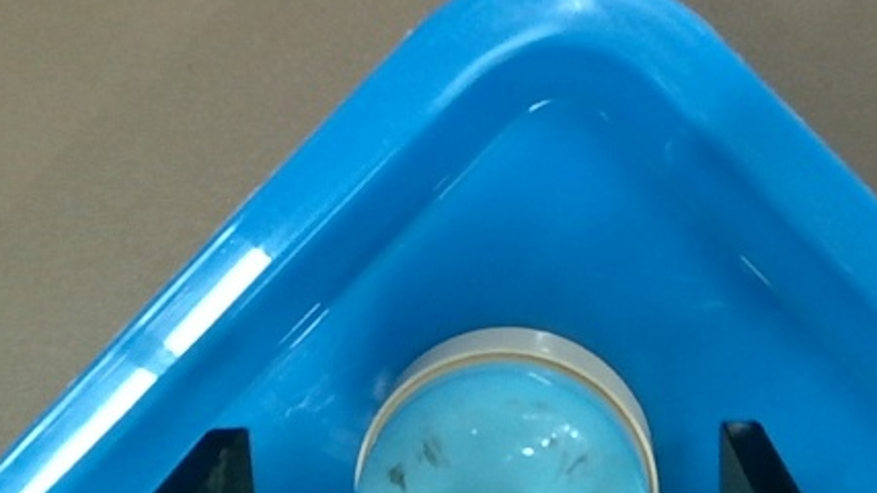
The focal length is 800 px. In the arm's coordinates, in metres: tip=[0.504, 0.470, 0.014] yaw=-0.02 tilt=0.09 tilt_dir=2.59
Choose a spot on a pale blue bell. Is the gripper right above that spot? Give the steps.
Pale blue bell: at (508, 483)
Spot straight below the gripper: (486, 438)
Error right in the picture ≈ 0.007 m
Error up in the picture ≈ 0.001 m
Picture right, in the arm's axes = (cos(yaw), sin(yaw)) = (cos(-0.02), sin(-0.02)) = (1.000, -0.020)
Picture up, in the arm's axes = (-sin(yaw), cos(yaw)) = (0.020, 1.000)
Move = error right * picture right + error up * picture up = 0.007 * (1.000, -0.020) + 0.001 * (0.020, 1.000) = (0.007, 0.001) m
Goal = tip + move = (0.504, 0.470) + (0.007, 0.001) = (0.511, 0.471) m
Length of the move = sqrt(0.007^2 + 0.001^2) = 0.007 m
Lined up (within 0.02 m)? 0.007 < 0.02, so yes
